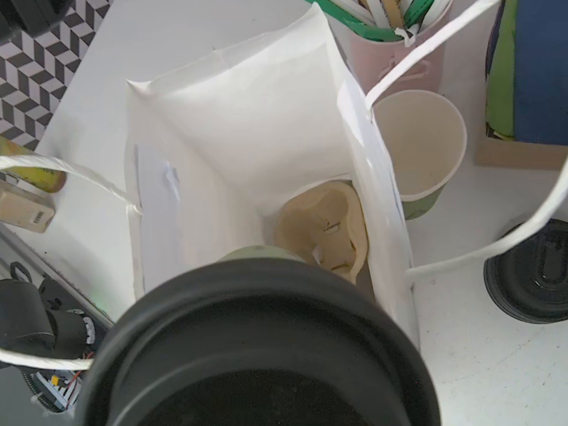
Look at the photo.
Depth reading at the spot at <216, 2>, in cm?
approximately 58.1 cm

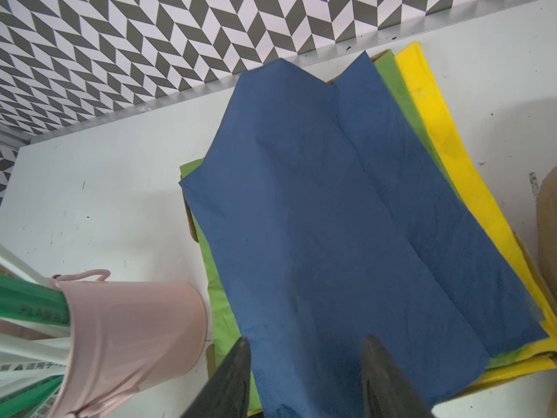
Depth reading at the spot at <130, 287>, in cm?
approximately 18.6 cm

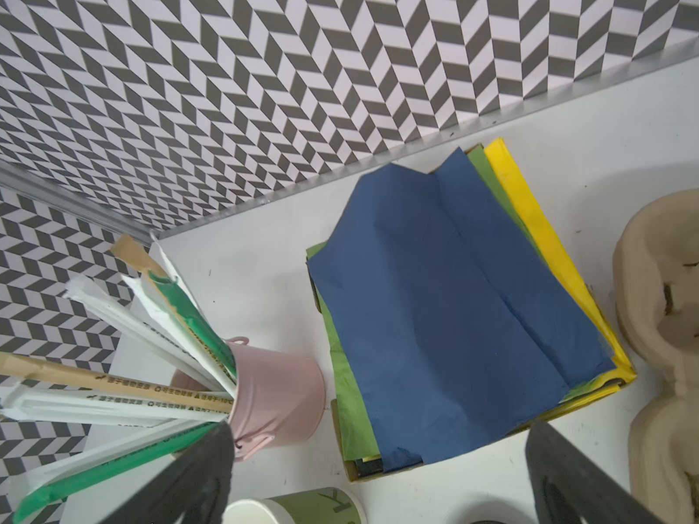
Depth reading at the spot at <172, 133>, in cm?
approximately 39.8 cm

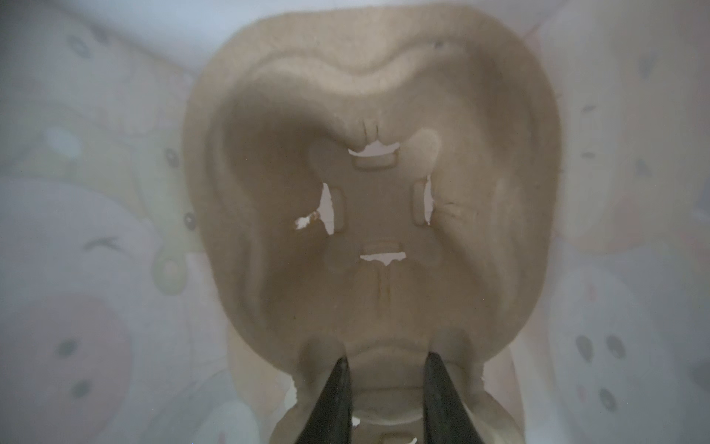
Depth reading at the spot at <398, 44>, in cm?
approximately 6.9 cm

